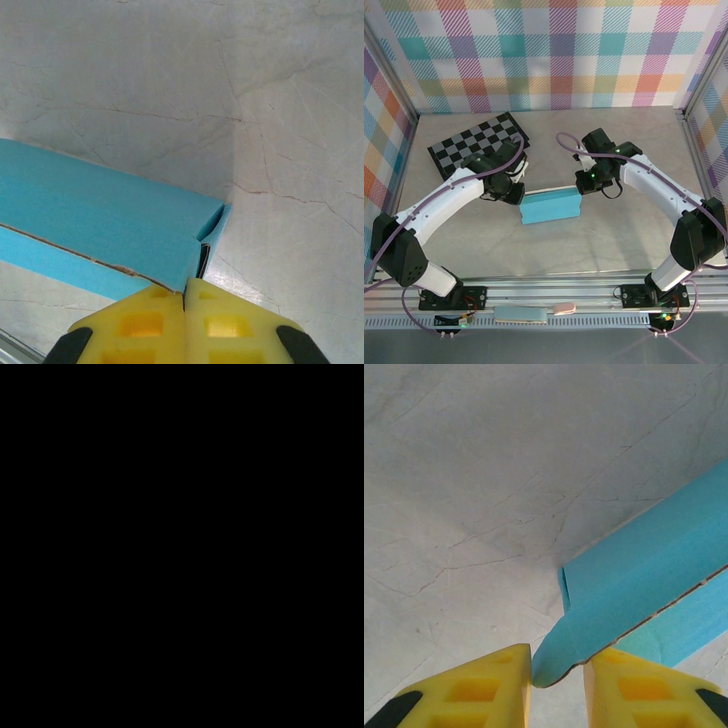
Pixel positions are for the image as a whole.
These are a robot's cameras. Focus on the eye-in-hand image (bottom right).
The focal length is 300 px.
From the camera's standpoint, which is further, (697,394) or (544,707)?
(544,707)

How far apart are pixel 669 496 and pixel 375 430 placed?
22.0cm

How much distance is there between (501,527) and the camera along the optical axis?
22.6 cm

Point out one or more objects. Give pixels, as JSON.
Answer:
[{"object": "box", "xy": [681, 561]}]

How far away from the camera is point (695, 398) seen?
0.21 m

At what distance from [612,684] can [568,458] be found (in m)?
0.18

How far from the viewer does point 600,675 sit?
2.75 inches

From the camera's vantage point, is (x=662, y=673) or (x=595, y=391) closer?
(x=662, y=673)

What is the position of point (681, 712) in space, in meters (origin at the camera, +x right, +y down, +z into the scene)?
(0.027, 0.033, 0.057)

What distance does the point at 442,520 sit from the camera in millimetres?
224

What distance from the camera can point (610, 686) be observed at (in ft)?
0.21

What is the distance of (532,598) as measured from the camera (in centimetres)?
23.5

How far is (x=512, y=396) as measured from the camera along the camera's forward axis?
0.21 metres

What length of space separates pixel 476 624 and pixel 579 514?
0.12m

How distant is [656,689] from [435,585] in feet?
0.65

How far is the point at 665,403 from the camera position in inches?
8.45

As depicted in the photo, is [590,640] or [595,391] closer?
[590,640]

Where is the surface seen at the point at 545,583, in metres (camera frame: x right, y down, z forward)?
(-0.001, 0.029, 0.233)
